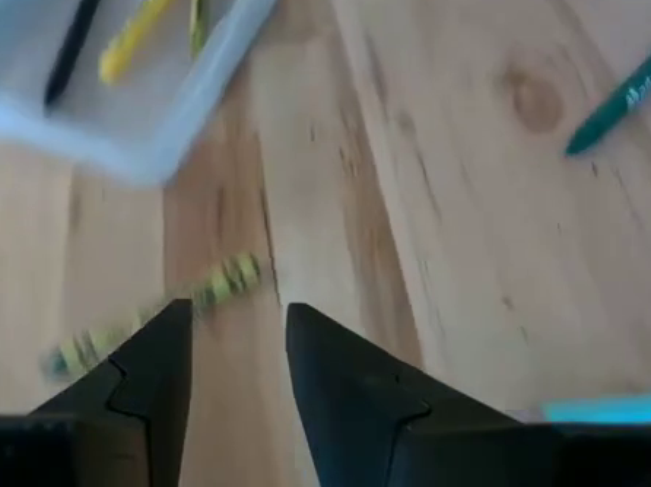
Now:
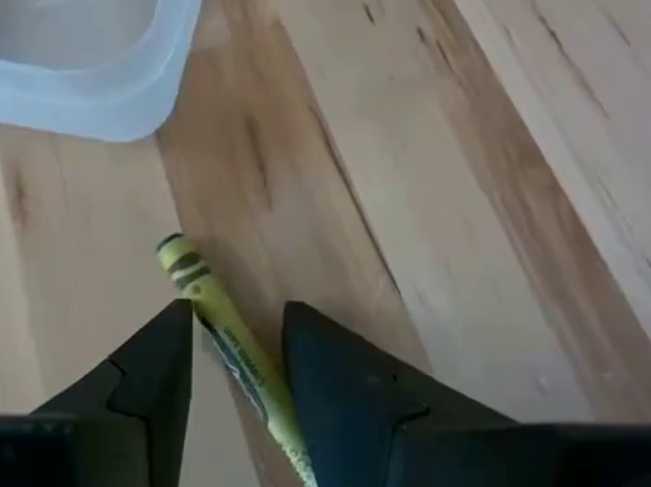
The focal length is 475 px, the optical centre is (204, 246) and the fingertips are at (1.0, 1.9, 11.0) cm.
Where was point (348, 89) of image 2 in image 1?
[286, 181]
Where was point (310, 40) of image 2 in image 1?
[272, 148]
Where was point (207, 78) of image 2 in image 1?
[202, 160]
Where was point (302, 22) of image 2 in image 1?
[270, 138]
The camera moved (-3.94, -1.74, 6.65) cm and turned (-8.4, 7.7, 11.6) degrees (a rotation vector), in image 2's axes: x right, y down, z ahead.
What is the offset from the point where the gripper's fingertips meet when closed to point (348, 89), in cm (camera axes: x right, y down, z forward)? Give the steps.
Match in image 1: (286, 181)
Lens distortion: small
Without the rotation = (286, 181) rotated by (8.4, -7.7, -11.6) degrees = (201, 100)
Shift in x = 201 - 348 = -147 px
Pixels from centre = 201 - 204 = -3 px
Depth = (focal length * move right - pixels from centre * move ahead) / shift = (475 * (-3.94) - (-3) * 6.65) / (-147) = (-1871.5 - (-19.95)) / (-147) = -1851.55 / (-147) = 12.6 cm
Right of the camera = (x - centre x) * depth / focal length = (348 - 204) * 12.6 / 475 = 3.8 cm
Down from the camera = (y - centre y) * depth / focal length = (89 - 246) * 12.6 / 475 = -4.2 cm
Offset = (right, down, depth) - fingertips = (3.8, -4.2, 12.6) - (1.0, 1.9, 11.0) = (2.8, -6.1, 1.6) cm
Would closing now pinch that exact spot? no
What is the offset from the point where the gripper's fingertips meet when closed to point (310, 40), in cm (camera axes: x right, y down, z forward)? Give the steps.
Match in image 1: (272, 148)
Lens distortion: small
Without the rotation = (272, 148) rotated by (8.4, -7.7, -11.6) degrees = (181, 68)
Shift in x = 181 - 310 = -129 px
Pixels from centre = 181 - 204 = -23 px
Depth = (focal length * move right - pixels from centre * move ahead) / shift = (475 * (-3.94) - (-23) * 6.65) / (-129) = (-1871.5 - (-152.95)) / (-129) = -1718.55 / (-129) = 13.3 cm
Right of the camera = (x - centre x) * depth / focal length = (310 - 204) * 13.3 / 475 = 3.0 cm
Down from the camera = (y - centre y) * depth / focal length = (40 - 246) * 13.3 / 475 = -5.8 cm
Offset = (right, down, depth) - fingertips = (3.0, -5.8, 13.3) - (1.0, 1.9, 11.0) = (2.0, -7.7, 2.3) cm
Would closing now pinch that exact spot? no
